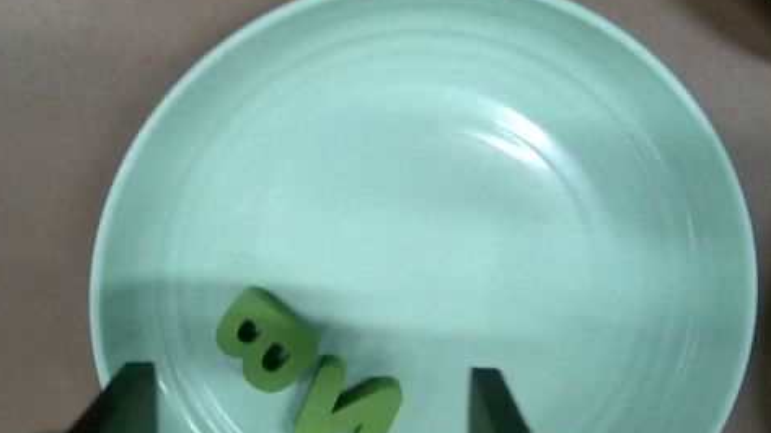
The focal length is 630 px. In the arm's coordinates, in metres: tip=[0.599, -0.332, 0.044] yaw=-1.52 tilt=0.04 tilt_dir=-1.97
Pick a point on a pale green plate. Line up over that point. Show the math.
Pale green plate: at (641, 161)
Going straight down, the gripper lands at: (315, 347)
Offset right in the image ≈ 0.102 m
Offset up in the image ≈ 0.058 m
Image right, in the arm's axes = (cos(yaw), sin(yaw)) = (cos(-1.52), sin(-1.52)) = (0.051, -0.999)
Image up, in the arm's axes = (-sin(yaw), cos(yaw)) = (0.999, 0.051)
Move = offset right × image right + offset up × image up = 0.102 × (0.051, -0.999) + 0.058 × (0.999, 0.051) = (0.063, -0.099) m
Goal = tip + move = (0.599, -0.332) + (0.063, -0.099) = (0.662, -0.431) m
Length of the move = √(0.063² + (-0.099)²) = 0.117 m
Lined up before the move (within 0.02 m)? 0.117 ≥ 0.02, so no
